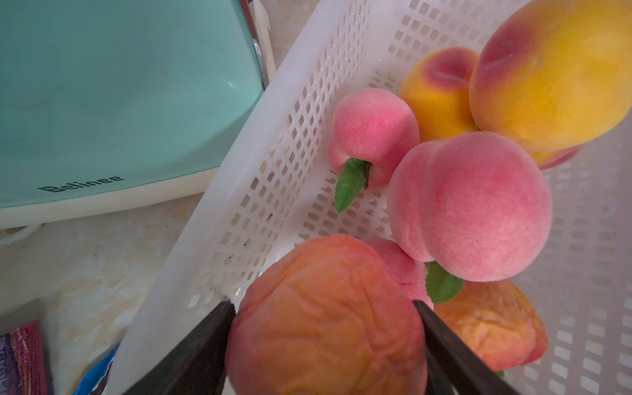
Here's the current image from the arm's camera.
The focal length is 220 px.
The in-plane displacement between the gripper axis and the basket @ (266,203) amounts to 0.032 m left and 0.018 m up.
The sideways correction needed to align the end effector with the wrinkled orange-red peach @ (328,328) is 0.003 m right.
